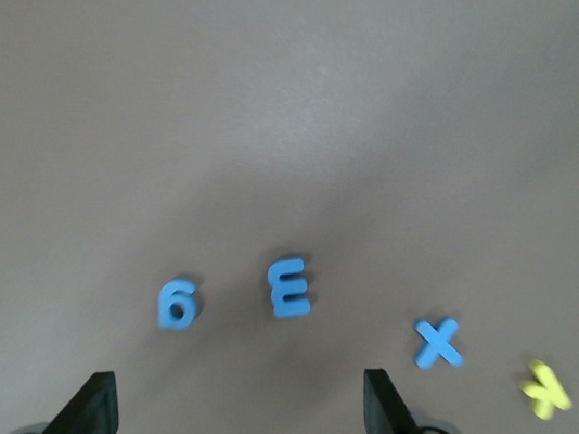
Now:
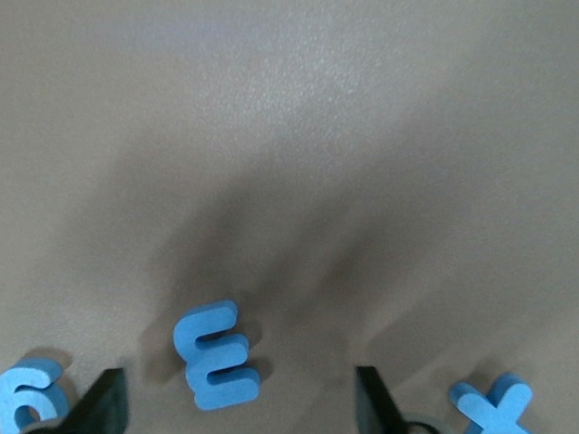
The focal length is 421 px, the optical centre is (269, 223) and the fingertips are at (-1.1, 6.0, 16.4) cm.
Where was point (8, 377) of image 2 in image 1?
[168, 286]
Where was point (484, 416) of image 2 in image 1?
[430, 335]
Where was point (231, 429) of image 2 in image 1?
[291, 329]
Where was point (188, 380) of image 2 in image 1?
[272, 298]
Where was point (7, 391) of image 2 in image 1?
[167, 294]
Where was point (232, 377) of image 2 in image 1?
[297, 299]
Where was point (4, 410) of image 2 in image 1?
[164, 306]
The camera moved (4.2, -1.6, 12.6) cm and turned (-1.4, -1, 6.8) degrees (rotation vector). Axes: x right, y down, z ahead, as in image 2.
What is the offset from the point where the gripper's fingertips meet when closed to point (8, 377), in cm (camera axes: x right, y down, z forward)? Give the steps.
Same point in image 1: (168, 286)
Lens distortion: small
Without the rotation = (168, 286) rotated by (1.4, 1, -6.8) degrees = (184, 286)
Shift in x = 184 - 8 = 176 px
Pixels from centre = 184 - 269 = -85 px
Depth = (focal length · move right - pixels from centre · move ahead) / shift = (421 · 4.2 - (-85) · 12.6) / 176 = (1768.2 - (-1071)) / 176 = 2839.2 / 176 = 16.1 cm
Right of the camera ≈ -10.1 cm
Down from the camera ≈ 6.0 cm
From the fingertips = (right, down, depth) - fingertips = (-10.1, 6.0, 16.1) - (-1.1, 6.0, 16.4) = (-9.0, 0.0, -0.3) cm
Between the fingers? no
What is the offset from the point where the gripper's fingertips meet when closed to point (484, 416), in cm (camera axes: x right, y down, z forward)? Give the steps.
Same point in image 1: (430, 335)
Lens distortion: small
Without the rotation = (430, 335) rotated by (1.4, 1, -6.8) degrees = (449, 305)
Shift in y = 305 - 416 = -111 px
Pixels from centre = 305 - 223 = 82 px
Depth = (focal length · move down - pixels from centre · move ahead) / shift = (421 · (-1.6) - 82 · 12.6) / (-111) = (-673.6 - 1033.2) / (-111) = -1706.8 / (-111) = 15.4 cm
Right of the camera = (x - centre x) · depth / focal length = (484 - 269) · 15.4 / 421 = 7.9 cm
Down from the camera = (y - centre y) · depth / focal length = (416 - 223) · 15.4 / 421 = 7.1 cm
From the fingertips = (right, down, depth) - fingertips = (7.9, 7.1, 15.4) - (-1.1, 6.0, 16.4) = (9.0, 1.1, -1.0) cm
Between the fingers? no
